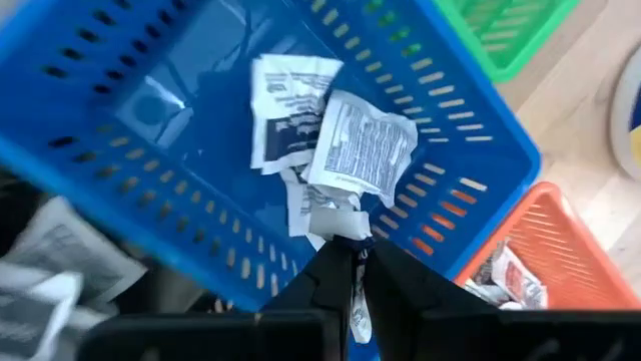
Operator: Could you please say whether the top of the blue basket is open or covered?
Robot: Open
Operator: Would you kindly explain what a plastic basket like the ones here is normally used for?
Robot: It is normally used for holding, sorting or carrying small items.
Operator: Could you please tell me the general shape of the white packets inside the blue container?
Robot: Roughly rectangular
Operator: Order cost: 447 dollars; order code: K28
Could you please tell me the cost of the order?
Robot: 447 dollars
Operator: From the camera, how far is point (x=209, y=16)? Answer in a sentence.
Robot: Looking through the camera, point (x=209, y=16) is about 13.4 cm away.
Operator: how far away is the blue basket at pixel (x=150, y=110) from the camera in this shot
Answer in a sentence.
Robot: The distance between the lens and the blue basket at pixel (x=150, y=110) is 13.5 cm.
